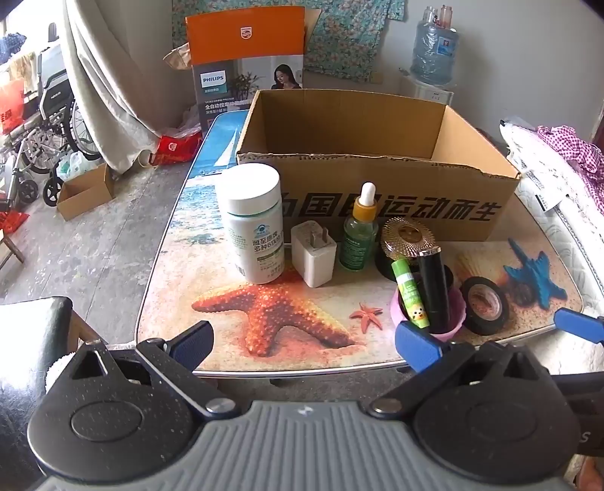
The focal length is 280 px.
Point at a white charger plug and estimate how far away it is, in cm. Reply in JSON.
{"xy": [313, 253], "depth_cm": 24.9}
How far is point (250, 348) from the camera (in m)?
0.24
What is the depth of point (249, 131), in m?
0.28
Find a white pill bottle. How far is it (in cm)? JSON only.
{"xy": [255, 227], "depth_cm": 22.4}
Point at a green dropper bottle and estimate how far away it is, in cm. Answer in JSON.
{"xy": [359, 234], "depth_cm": 25.9}
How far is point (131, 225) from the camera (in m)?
1.02
